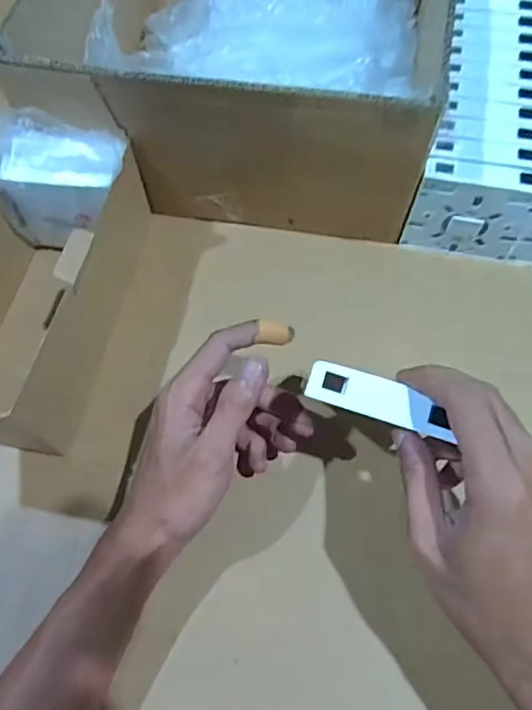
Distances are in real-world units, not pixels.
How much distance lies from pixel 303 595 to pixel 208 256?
0.842 ft

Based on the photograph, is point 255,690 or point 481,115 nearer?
point 255,690

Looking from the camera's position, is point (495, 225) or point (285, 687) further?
point (495, 225)

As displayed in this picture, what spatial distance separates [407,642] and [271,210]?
1.124ft

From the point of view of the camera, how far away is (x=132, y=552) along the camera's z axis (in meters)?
0.305

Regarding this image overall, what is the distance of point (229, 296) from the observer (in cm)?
45.2

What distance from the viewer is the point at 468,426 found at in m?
0.264

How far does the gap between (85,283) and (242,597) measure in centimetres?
25.5

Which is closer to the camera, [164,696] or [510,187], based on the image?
[164,696]

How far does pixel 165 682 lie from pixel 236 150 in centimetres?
35.2

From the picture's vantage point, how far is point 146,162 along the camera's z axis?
0.414 m

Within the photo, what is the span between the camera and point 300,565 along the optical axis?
36.4 centimetres

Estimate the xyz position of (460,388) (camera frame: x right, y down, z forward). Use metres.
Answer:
(0.094, 0.015, 0.272)

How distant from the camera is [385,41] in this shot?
1.613ft

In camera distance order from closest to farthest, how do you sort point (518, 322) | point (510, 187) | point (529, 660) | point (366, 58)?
point (529, 660) < point (510, 187) < point (518, 322) < point (366, 58)

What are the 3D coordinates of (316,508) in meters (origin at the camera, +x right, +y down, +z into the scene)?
(0.033, 0.101, 0.376)

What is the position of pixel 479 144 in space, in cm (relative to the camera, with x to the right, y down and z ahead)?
(15.5, -15.4, 39.1)

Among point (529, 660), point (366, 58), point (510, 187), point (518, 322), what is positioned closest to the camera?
point (529, 660)

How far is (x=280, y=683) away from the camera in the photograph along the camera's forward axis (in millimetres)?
344

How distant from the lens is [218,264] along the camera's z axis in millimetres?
449

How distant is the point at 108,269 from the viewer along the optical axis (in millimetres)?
440

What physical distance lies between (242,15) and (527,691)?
0.569 m

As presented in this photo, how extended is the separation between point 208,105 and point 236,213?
0.108m
